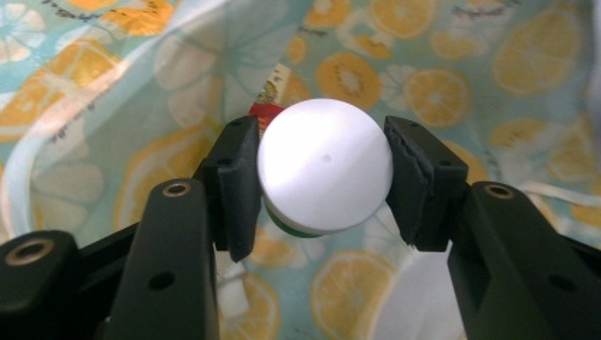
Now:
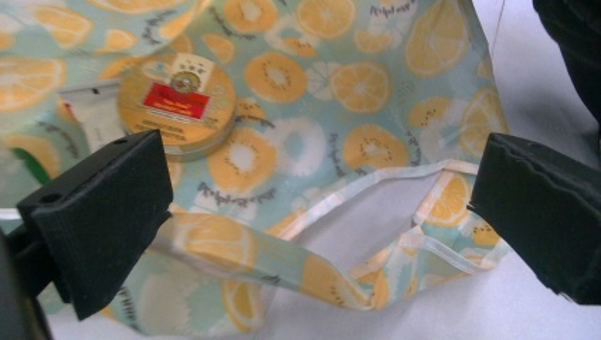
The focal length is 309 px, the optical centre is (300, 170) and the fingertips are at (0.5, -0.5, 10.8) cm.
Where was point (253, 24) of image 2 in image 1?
[323, 18]
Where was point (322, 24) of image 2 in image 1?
[396, 21]
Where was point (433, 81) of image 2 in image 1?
[526, 102]
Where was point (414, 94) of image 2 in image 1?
[499, 112]
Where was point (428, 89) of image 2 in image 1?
[519, 110]
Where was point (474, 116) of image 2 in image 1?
[568, 142]
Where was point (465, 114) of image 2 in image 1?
[560, 138]
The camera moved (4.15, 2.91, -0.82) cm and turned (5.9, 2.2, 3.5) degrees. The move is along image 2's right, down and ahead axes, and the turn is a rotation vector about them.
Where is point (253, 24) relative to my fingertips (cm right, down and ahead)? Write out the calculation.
Same point in image 1: (323, 18)
Lens distortion: small
Without the rotation = (323, 18) rotated by (-5.9, -2.2, -3.5) degrees = (302, 55)
Disparity in x = 302 - 253 = 49 px
Pixels from centre = 302 - 300 = 2 px
Depth = (focal length * move right - pixels from centre * move ahead) / disparity = (309 * 4.15 - 2 * (-0.82)) / 49 = (1282.35 - (-1.64)) / 49 = 1283.99 / 49 = 26.2 cm
Right of the camera = (x - centre x) * depth / focal length = (253 - 300) * 26.2 / 309 = -4.0 cm
Down from the camera = (y - centre y) * depth / focal length = (24 - 170) * 26.2 / 309 = -12.4 cm
From the fingertips = (right, down, depth) - fingertips = (-4.0, -12.4, 26.2) - (0.5, -0.5, 10.8) = (-4.5, -11.9, 15.4) cm
Between the fingers? no
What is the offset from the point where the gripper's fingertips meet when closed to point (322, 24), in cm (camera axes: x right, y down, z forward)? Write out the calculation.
Same point in image 1: (396, 21)
Lens distortion: small
Without the rotation = (396, 21) rotated by (-5.9, -2.2, -3.5) degrees = (372, 55)
Disparity in x = 372 - 322 = 50 px
Pixels from centre = 372 - 300 = 72 px
Depth = (focal length * move right - pixels from centre * move ahead) / disparity = (309 * 4.15 - 72 * (-0.82)) / 50 = (1282.35 - (-59.04)) / 50 = 1341.39 / 50 = 26.8 cm
Right of the camera = (x - centre x) * depth / focal length = (322 - 300) * 26.8 / 309 = 1.9 cm
Down from the camera = (y - centre y) * depth / focal length = (24 - 170) * 26.8 / 309 = -12.7 cm
From the fingertips = (right, down, depth) - fingertips = (1.9, -12.7, 26.8) - (0.5, -0.5, 10.8) = (1.4, -12.2, 16.0) cm
Between the fingers? no
